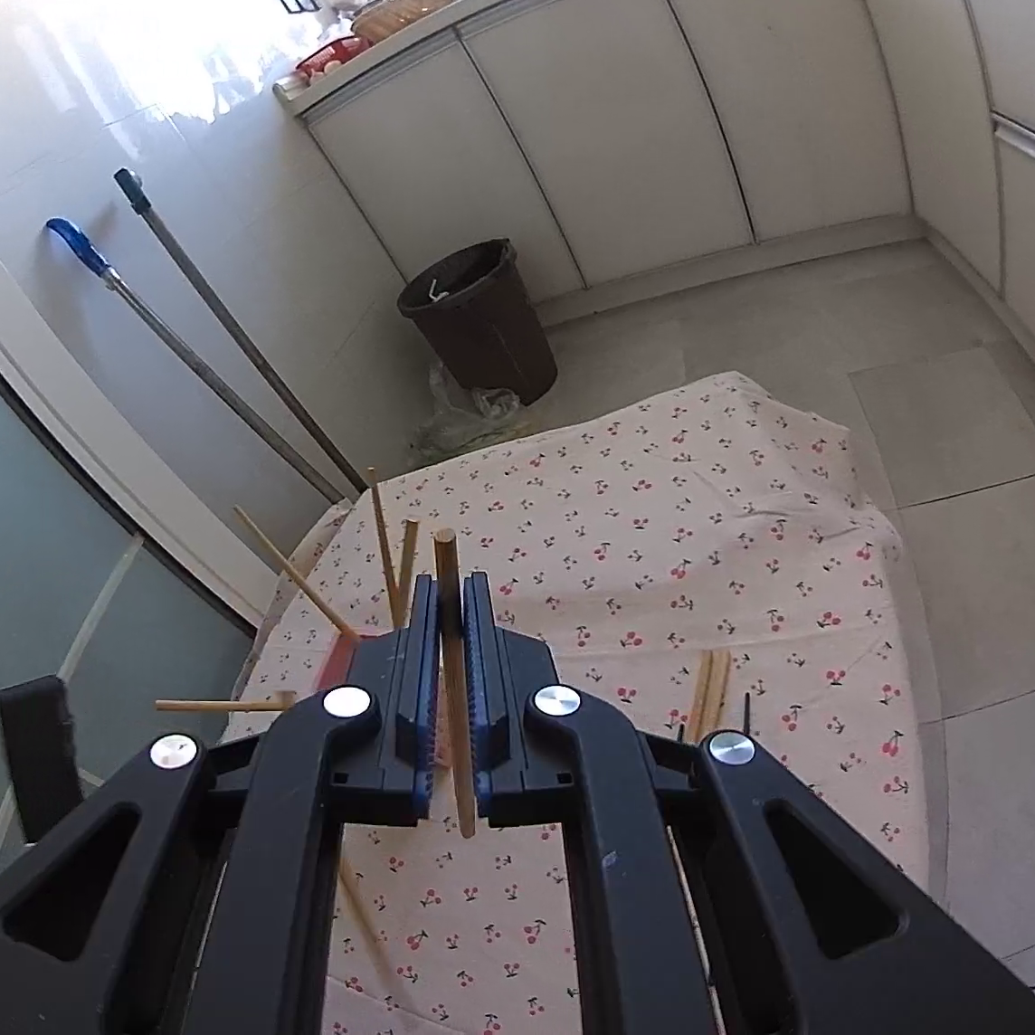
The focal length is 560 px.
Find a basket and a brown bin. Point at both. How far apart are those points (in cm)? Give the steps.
Basket: pixel (388, 15), depth ≈ 91.9 cm
Brown bin: pixel (484, 330), depth ≈ 102.6 cm
Offset across the image ≈ 74.1 cm
Depth offset = 102.6 - 91.9 = 10.7 cm
Straight-line distance = √(offset across the image² + depth offset²) = √(74.1² + 10.7²) = 74.9 cm
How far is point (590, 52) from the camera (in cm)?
81.6
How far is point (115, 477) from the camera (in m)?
0.506
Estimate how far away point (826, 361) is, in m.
0.804
